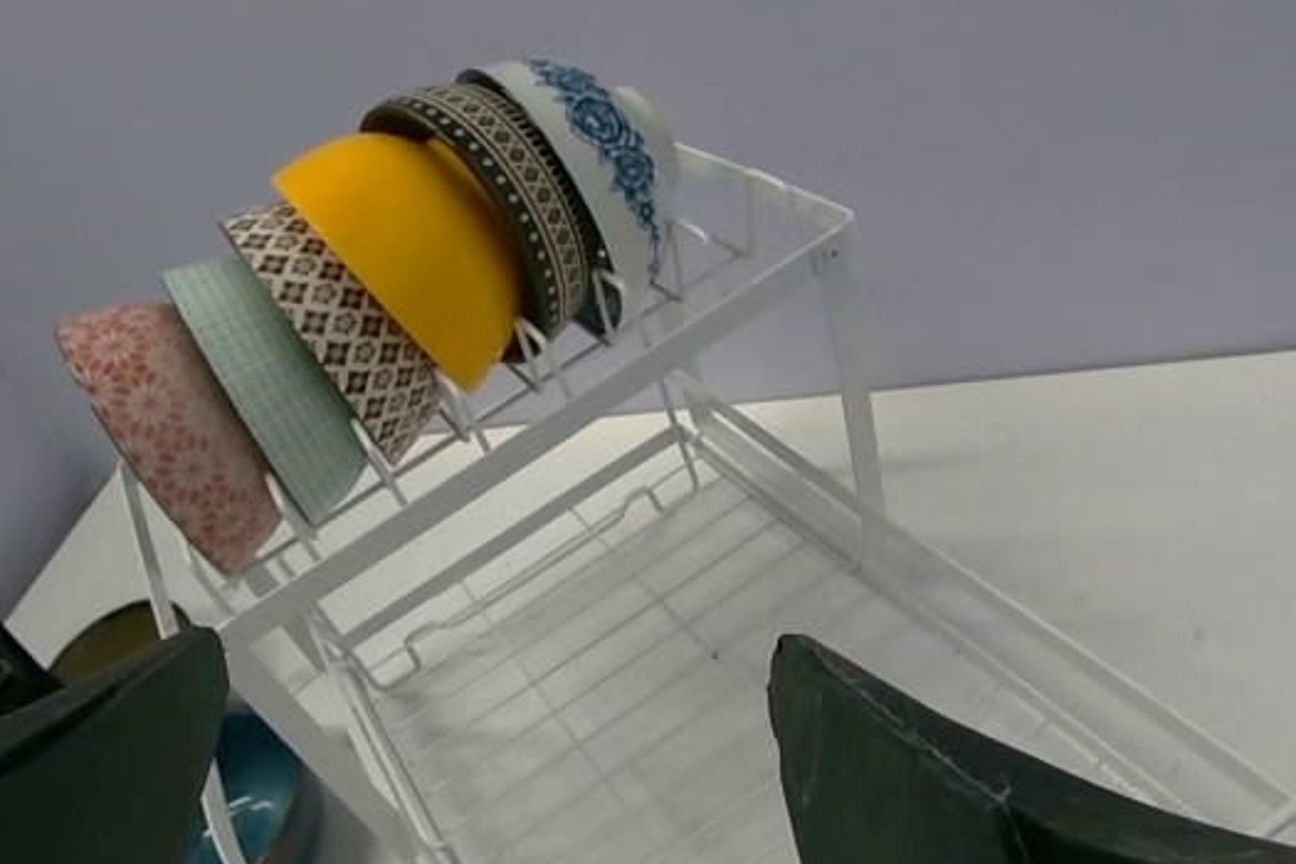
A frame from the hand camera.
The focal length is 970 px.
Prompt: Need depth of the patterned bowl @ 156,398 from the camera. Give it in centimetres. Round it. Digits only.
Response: 33

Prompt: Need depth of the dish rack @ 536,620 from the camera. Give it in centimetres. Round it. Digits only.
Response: 63

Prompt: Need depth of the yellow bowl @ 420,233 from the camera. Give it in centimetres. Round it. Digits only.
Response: 34

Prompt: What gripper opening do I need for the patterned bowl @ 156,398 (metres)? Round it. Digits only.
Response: 0.04

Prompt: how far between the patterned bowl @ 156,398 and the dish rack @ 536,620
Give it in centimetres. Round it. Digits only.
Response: 34

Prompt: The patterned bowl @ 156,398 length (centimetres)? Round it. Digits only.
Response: 10

